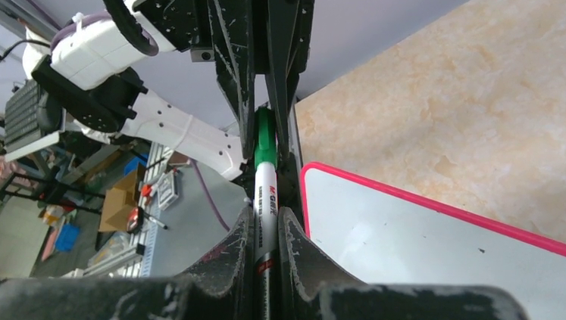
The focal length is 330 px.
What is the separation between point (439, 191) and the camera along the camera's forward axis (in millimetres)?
490

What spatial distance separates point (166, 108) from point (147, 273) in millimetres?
513

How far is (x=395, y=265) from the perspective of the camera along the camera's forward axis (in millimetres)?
295

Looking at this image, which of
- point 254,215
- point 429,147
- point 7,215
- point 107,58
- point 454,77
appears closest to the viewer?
point 254,215

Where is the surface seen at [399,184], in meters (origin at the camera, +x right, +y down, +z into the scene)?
(0.190, 0.040, 0.534)

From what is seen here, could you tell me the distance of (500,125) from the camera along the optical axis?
48.4 cm

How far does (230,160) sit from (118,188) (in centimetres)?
221.2

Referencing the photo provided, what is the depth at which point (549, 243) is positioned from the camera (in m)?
0.192

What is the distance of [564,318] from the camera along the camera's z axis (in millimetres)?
198

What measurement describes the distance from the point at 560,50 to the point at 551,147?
168 mm

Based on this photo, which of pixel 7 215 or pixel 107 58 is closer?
pixel 107 58

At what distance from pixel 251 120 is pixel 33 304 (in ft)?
0.453

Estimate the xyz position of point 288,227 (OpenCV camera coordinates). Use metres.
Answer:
(0.002, 0.023, 0.109)

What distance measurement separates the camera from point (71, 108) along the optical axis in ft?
1.398

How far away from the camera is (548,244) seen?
0.192m

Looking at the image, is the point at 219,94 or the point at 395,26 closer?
the point at 395,26

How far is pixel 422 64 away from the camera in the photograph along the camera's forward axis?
2.066 feet

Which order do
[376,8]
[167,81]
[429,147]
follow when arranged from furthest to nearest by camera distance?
[167,81] > [376,8] > [429,147]

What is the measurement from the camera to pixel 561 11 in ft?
1.699

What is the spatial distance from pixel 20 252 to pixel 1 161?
1.638 metres

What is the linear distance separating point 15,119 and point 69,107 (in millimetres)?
564

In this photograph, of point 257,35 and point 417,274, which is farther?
point 417,274

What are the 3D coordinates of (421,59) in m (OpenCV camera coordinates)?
(0.268, -0.194, 0.639)
